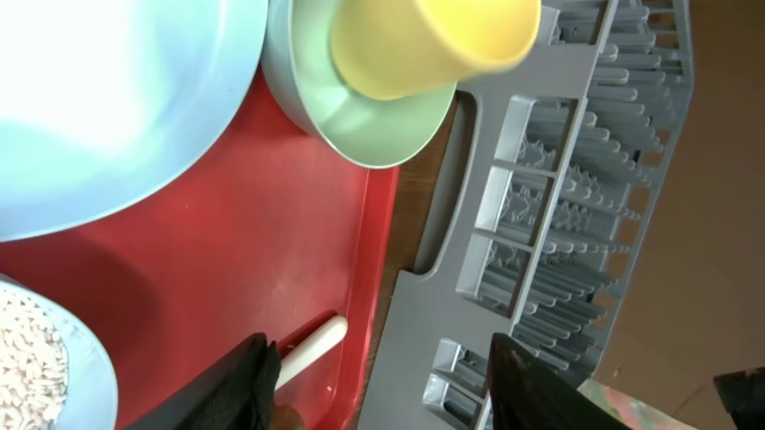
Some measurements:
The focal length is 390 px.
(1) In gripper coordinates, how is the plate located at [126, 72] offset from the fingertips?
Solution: left 9.7 cm, up 5.7 cm, forward 8.4 cm
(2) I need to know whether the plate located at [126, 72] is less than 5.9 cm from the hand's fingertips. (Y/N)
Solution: N
